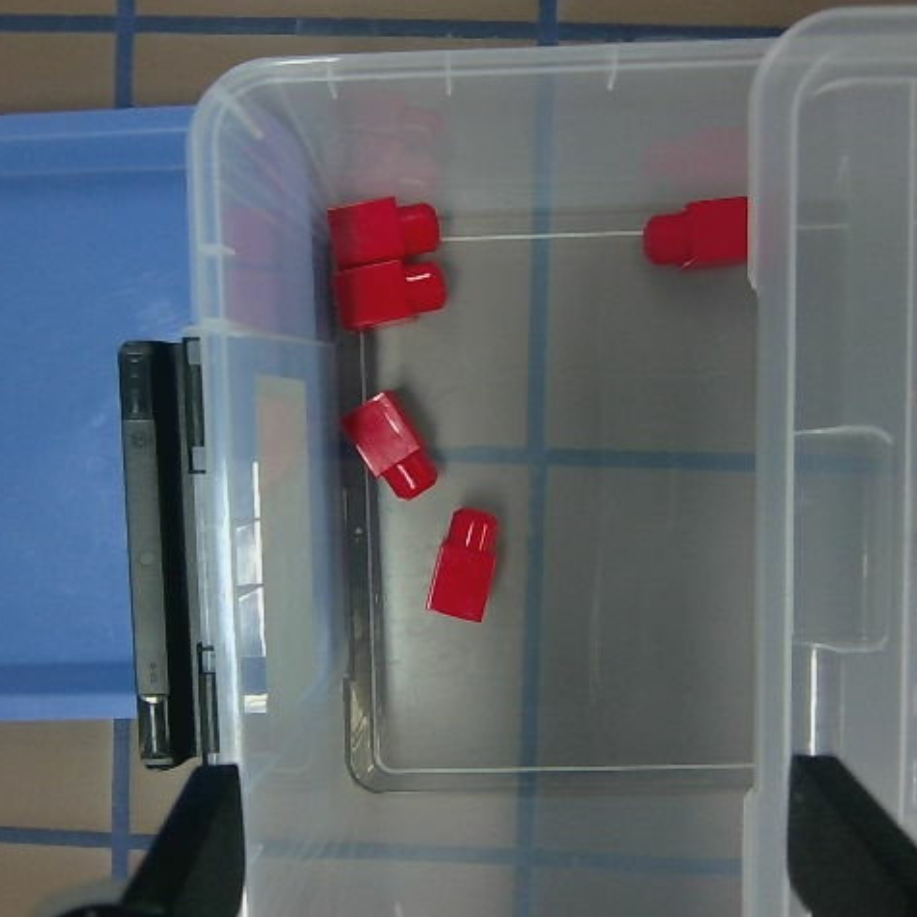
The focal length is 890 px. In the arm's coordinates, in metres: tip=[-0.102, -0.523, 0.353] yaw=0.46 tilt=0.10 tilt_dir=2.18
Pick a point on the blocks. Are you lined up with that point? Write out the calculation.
Blocks: pixel (465, 563)
Spot straight below the gripper: (479, 560)
Offset right in the picture ≈ -0.007 m
Offset up in the picture ≈ -0.001 m
Picture right, in the arm's axes = (cos(yaw), sin(yaw)) = (cos(0.46), sin(0.46)) = (0.896, 0.444)
Picture up, in the arm's axes = (-sin(yaw), cos(yaw)) = (-0.444, 0.896)
Move = offset right * picture right + offset up * picture up = -0.007 * (0.896, 0.444) + (-0.001) * (-0.444, 0.896) = (-0.006, -0.004) m
Target = tip + move = (-0.102, -0.523) + (-0.006, -0.004) = (-0.108, -0.527) m
Distance to move = sqrt((-0.006)^2 + (-0.004)^2) = 0.007 m
Lined up (within 0.02 m)? 0.007 < 0.02, so yes
